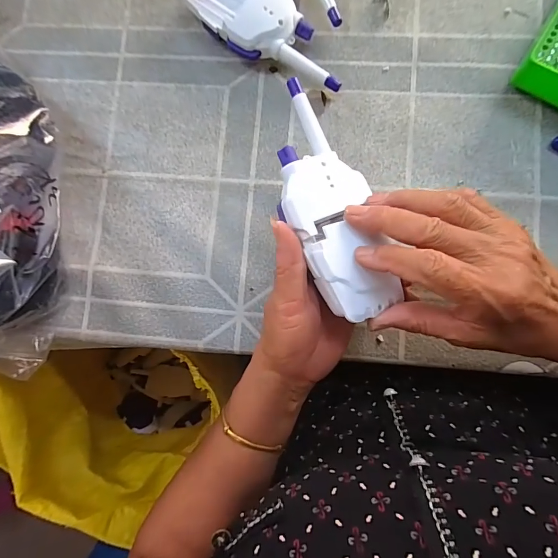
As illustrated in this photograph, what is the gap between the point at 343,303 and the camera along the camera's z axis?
0.751ft

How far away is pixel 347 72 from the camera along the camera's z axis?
1.015ft

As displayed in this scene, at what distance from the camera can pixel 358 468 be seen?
0.231 meters

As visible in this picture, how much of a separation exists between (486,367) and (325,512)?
0.175 m

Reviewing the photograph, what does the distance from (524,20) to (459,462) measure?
359 millimetres

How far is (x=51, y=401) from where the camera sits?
0.466 meters

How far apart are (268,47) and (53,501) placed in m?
0.535

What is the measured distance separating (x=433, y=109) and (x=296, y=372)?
25.1 centimetres

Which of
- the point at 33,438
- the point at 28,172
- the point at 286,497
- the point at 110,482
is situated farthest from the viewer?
the point at 110,482

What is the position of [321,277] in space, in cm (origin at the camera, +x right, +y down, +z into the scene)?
(2.7, -0.2, 23.0)

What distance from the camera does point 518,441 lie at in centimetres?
26.1

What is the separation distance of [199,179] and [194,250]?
6.5cm

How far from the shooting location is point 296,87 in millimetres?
246

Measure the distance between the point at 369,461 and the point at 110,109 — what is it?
0.360 m

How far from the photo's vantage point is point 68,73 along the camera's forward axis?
322mm

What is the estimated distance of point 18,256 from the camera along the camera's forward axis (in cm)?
25.3

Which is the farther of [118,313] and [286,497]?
[118,313]

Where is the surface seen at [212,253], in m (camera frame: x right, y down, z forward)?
(-0.058, -0.023, 0.309)

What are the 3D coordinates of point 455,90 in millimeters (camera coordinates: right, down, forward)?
(153, -164, 302)

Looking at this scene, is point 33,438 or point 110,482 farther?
point 110,482

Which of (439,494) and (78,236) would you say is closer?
(439,494)

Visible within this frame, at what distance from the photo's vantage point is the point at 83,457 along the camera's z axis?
46.5cm

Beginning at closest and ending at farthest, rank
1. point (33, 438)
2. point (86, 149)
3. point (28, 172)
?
1. point (28, 172)
2. point (86, 149)
3. point (33, 438)
